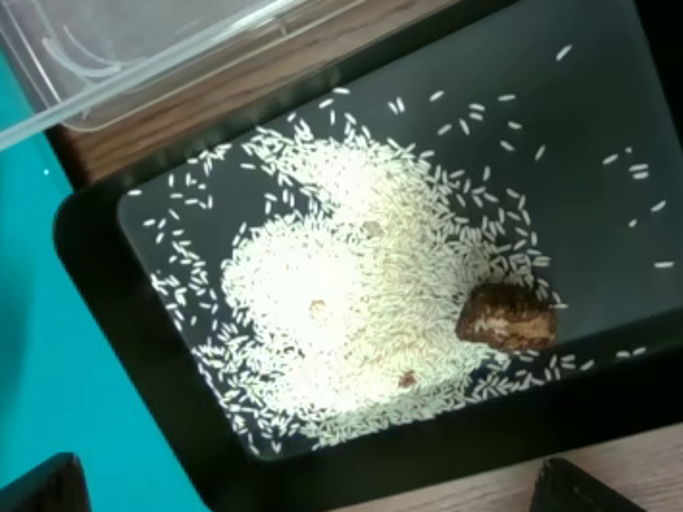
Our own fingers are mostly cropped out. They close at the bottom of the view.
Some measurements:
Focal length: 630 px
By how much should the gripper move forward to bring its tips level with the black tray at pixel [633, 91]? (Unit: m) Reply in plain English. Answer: The axial distance from the jaws to the black tray at pixel [633, 91] is 0.182 meters.
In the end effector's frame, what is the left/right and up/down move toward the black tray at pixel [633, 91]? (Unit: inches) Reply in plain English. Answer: The sideways and vertical offset from the gripper's axis to the black tray at pixel [633, 91] is 5.1 inches to the right and 1.2 inches up.
